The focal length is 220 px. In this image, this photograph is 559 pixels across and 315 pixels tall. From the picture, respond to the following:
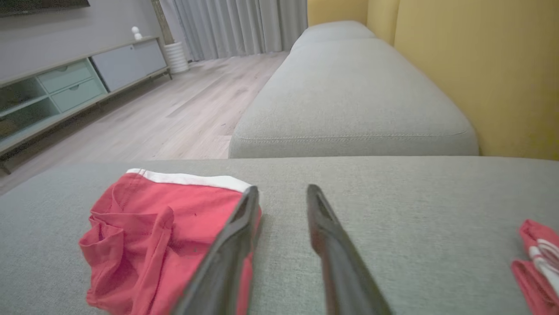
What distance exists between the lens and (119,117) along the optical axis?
184.4 centimetres

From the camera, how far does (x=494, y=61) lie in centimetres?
40.8

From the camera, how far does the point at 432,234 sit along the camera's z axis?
20.0cm

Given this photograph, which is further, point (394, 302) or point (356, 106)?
point (356, 106)

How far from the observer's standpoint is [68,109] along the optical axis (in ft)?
5.36

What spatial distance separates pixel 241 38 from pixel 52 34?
7.228 ft

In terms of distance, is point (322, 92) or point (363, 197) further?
point (322, 92)

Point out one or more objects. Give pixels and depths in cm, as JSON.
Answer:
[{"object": "grey cushion", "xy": [393, 197], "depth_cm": 24.5}, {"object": "garment", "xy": [153, 231], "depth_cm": 17.7}]

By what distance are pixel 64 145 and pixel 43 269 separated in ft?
6.18

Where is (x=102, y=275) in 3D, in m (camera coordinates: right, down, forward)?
(-0.143, 0.081, 0.168)

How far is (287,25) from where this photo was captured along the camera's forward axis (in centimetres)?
299.5

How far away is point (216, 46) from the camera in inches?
131.04

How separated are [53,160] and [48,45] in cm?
108.7

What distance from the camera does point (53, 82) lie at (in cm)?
152.5

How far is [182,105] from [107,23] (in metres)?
1.37

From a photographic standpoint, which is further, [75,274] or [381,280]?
[75,274]

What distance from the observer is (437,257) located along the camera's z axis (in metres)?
0.18

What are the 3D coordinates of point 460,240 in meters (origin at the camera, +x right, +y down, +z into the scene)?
(0.164, 0.060, 0.191)
